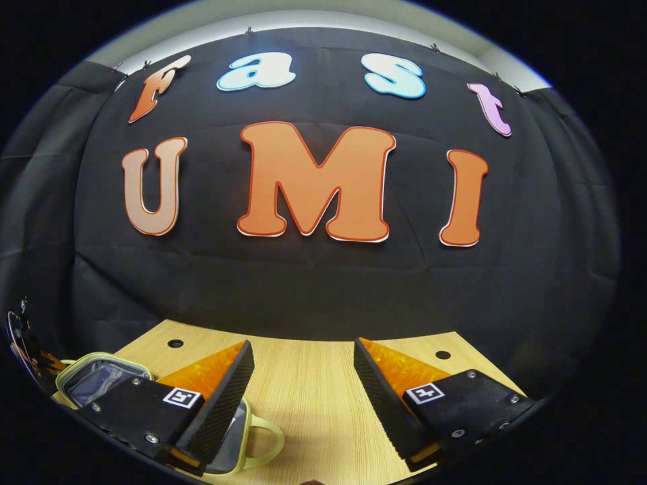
please estimate depth for point (373, 359)
Report lengths in centimeters.
11.2
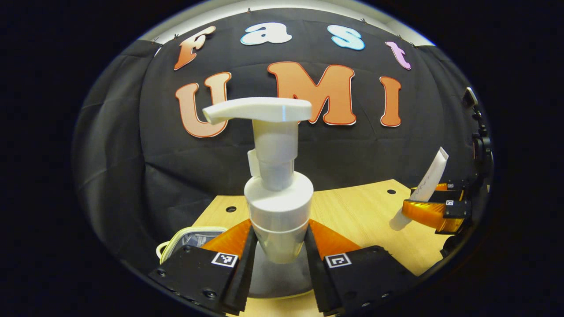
please estimate depth for point (207, 81)
Report lengths in centimeters.
45.5
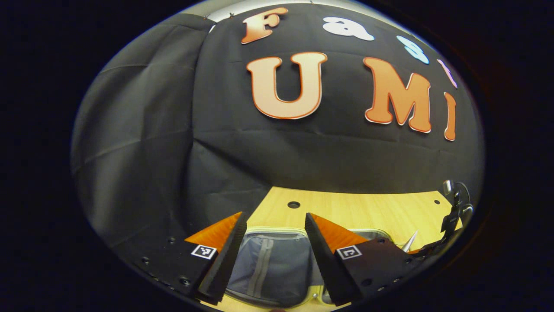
please estimate depth for point (210, 155)
Report lengths in centimeters.
68.5
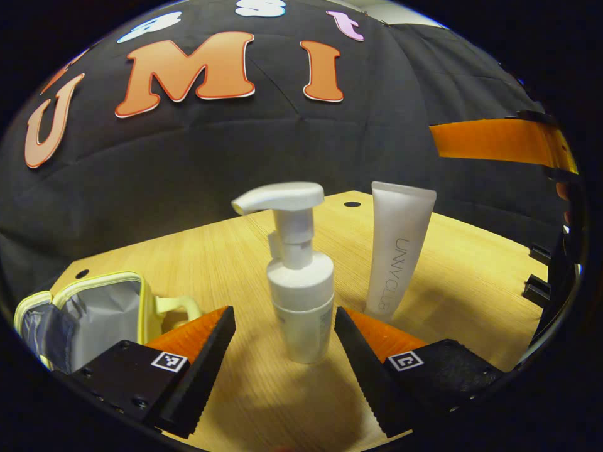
please estimate depth for point (292, 348)
Report lengths in centimeters.
14.6
